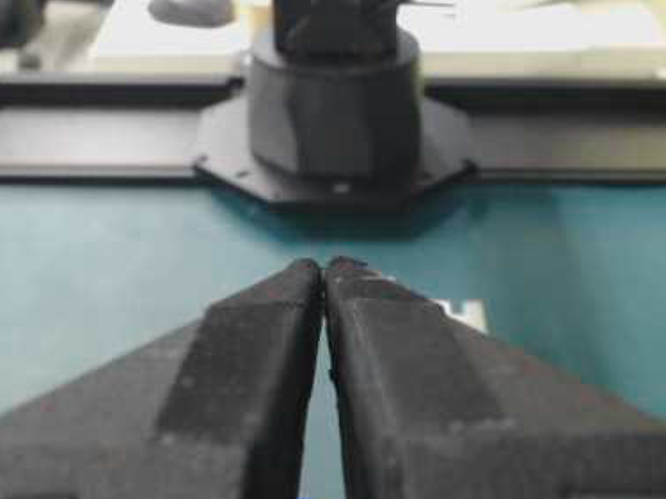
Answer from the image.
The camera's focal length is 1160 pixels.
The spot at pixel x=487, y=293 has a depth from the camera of 26.6 inches.
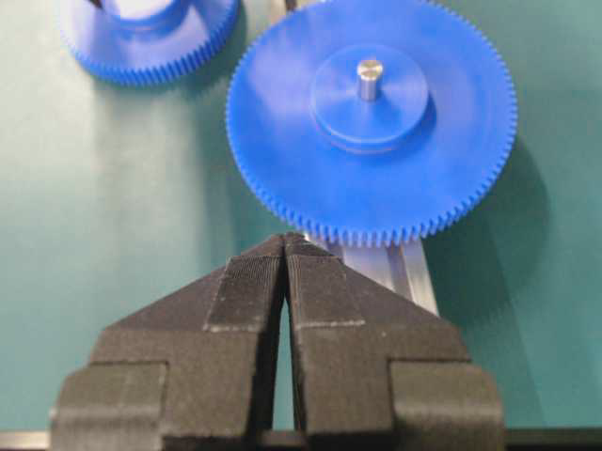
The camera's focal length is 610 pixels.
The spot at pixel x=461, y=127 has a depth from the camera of 12.4 inches.
